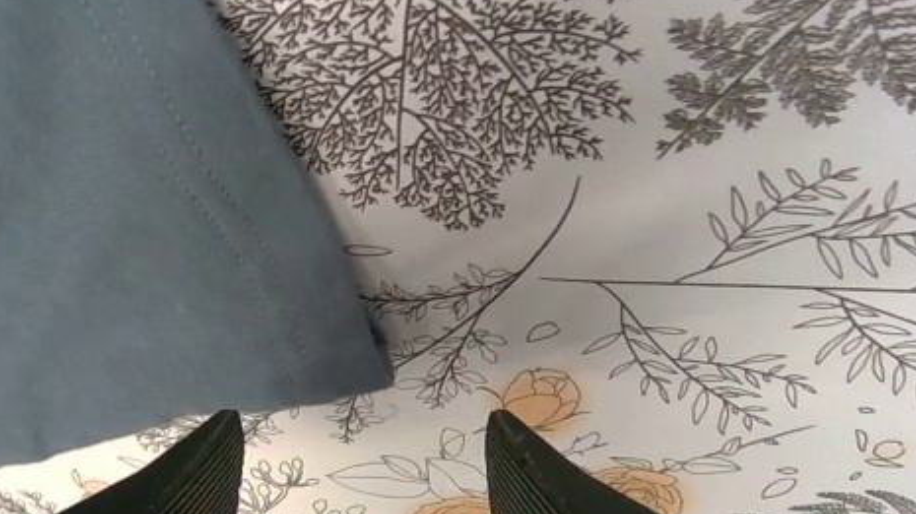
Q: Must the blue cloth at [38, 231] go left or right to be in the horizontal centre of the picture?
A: Right
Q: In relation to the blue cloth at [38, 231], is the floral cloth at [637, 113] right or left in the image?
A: Right
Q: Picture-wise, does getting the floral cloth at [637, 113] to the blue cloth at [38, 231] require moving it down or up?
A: Down
